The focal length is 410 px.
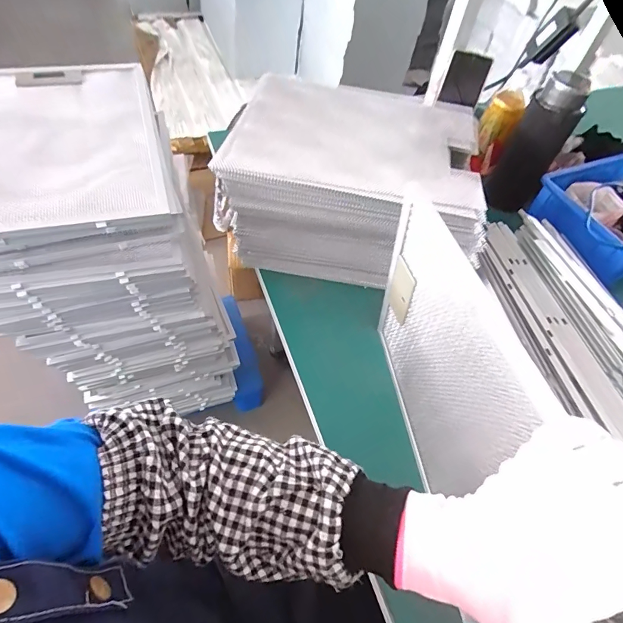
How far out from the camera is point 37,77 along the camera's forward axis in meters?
0.672

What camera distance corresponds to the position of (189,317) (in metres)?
0.658

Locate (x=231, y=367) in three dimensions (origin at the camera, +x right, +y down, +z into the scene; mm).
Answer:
(-179, 127, 914)

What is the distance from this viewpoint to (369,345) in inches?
27.06

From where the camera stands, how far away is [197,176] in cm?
257.6

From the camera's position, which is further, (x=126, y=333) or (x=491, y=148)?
(x=491, y=148)

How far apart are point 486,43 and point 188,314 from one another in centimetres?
165.6

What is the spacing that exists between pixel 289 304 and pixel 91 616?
0.513 m

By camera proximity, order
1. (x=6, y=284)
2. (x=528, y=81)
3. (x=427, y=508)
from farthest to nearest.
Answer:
(x=528, y=81) > (x=6, y=284) > (x=427, y=508)

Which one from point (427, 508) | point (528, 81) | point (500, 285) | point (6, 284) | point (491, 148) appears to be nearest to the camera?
point (427, 508)

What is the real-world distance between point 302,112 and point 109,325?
1.435ft

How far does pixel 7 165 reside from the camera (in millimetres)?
655

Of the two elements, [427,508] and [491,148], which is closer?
[427,508]

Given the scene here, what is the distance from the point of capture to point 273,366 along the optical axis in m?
1.469

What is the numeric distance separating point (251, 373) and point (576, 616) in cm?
108.1

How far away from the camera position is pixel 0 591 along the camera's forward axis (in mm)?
190

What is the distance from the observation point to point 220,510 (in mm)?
286

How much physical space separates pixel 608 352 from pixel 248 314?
121.6 centimetres

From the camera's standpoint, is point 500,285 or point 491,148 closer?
point 500,285

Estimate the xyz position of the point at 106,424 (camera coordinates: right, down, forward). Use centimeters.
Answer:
(-14.8, 8.2, 29.3)

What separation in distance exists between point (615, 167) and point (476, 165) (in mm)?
252

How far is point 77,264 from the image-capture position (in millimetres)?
510

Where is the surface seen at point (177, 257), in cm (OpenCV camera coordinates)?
(-17.8, -7.2, 53.8)
